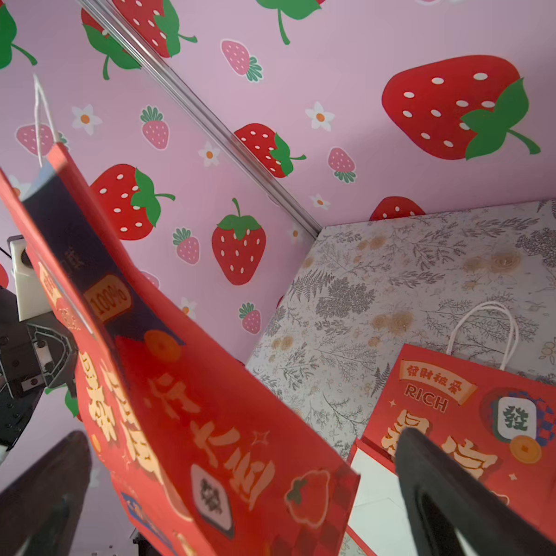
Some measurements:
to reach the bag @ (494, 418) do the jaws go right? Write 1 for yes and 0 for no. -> 1
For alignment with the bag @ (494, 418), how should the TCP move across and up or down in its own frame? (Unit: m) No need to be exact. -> 0.30 m to the right, 0.22 m down
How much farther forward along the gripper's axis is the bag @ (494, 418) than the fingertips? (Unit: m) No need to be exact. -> ~0.20 m
